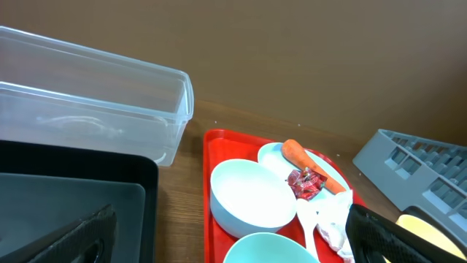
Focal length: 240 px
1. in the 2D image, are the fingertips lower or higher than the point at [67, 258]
In the 2D image, the fingertips appear higher than the point at [67, 258].
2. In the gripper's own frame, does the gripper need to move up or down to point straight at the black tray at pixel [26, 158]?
It's down in the gripper's frame.
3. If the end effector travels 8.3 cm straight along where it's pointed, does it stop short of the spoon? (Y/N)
Y
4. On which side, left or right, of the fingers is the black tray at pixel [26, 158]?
That's left.
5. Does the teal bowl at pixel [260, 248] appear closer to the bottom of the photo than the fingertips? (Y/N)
Y.
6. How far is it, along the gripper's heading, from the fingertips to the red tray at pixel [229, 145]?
Approximately 34.3 cm.
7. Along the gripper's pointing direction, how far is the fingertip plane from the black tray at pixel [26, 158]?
15.7 cm from the fingertips.
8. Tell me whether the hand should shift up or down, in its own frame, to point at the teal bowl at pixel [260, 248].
Move down.
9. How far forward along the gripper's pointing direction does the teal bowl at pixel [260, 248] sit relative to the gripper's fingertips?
10.2 cm ahead.
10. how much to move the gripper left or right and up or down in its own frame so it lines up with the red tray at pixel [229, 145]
Move the gripper 0.9 cm to the left and 15.9 cm down.
